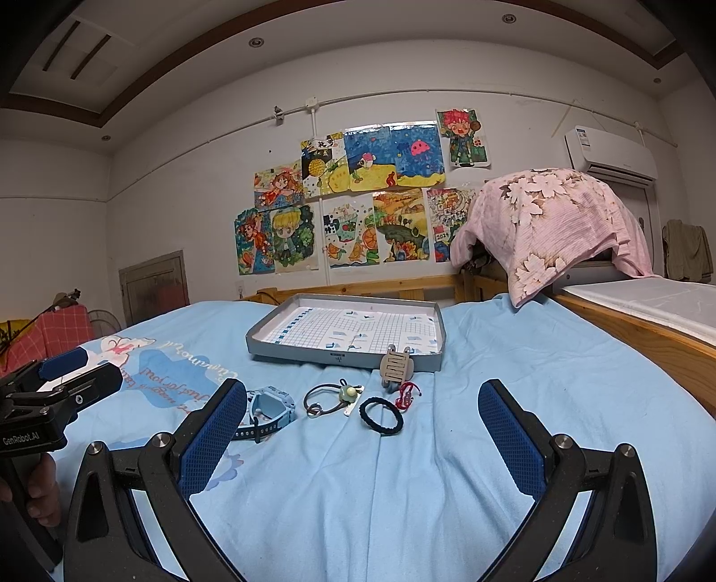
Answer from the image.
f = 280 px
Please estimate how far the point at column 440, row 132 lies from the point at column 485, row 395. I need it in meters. 1.478 meters
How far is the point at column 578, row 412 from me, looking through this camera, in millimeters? 171 millimeters
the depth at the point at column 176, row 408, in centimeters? 29.0 centimeters
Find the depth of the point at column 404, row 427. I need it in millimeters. 268 millimeters
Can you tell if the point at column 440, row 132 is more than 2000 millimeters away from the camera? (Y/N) N
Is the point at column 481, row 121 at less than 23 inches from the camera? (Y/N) N
